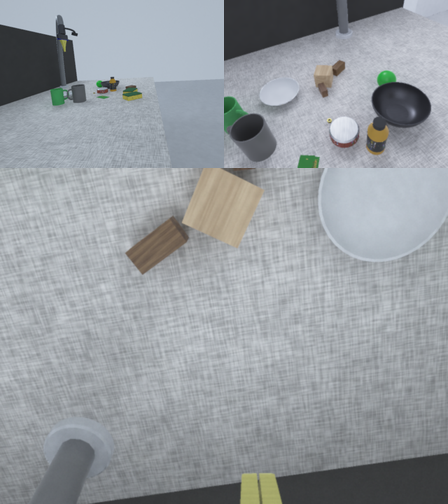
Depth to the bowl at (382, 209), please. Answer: 43.2 cm
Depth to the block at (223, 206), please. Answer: 37.6 cm
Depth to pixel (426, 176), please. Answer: 41.5 cm
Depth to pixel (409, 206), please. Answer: 43.1 cm
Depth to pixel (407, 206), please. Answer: 43.1 cm
